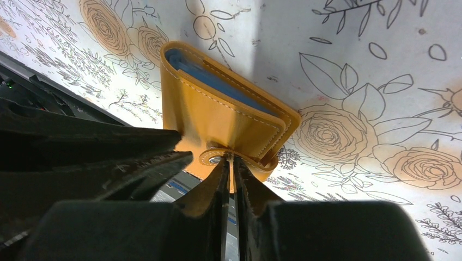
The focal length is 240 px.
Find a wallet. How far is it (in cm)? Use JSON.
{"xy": [231, 120], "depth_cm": 11.9}
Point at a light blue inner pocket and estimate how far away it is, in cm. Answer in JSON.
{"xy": [191, 68], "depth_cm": 11.9}
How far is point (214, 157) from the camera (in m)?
0.146
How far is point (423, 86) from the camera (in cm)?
7.8
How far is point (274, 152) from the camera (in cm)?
13.4
